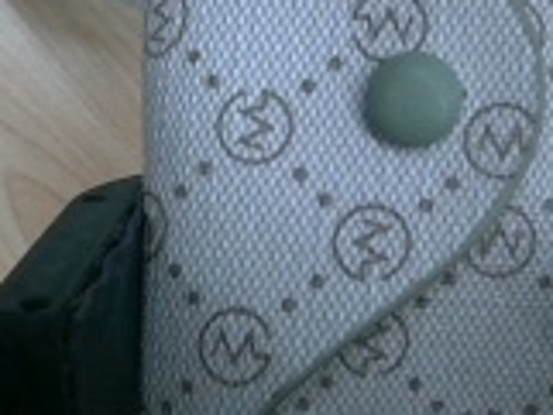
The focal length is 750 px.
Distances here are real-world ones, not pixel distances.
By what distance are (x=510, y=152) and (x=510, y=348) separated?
0.78 inches

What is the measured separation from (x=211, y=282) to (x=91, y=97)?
17.2cm

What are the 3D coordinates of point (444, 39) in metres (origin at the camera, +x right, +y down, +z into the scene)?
(0.017, -0.017, 0.073)

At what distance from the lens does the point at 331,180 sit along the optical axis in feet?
0.240

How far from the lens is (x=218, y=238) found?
7.4 cm

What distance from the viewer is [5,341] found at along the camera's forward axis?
65mm

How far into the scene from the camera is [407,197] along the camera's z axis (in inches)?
2.87

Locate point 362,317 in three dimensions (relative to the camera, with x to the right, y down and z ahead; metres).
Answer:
(0.009, 0.011, 0.073)

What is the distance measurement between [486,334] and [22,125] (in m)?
0.185

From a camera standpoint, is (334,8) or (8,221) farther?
(8,221)

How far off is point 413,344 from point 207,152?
2.8 centimetres

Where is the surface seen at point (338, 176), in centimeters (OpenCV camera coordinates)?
(0.6, -0.3, 7.3)

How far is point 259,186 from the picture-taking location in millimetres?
73

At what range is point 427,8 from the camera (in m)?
0.073

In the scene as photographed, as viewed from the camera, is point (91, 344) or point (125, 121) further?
point (125, 121)

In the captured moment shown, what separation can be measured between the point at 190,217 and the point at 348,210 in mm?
16

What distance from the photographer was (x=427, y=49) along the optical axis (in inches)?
2.86

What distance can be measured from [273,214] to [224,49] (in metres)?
0.017

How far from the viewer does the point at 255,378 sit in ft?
0.243

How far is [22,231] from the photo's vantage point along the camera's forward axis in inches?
8.99
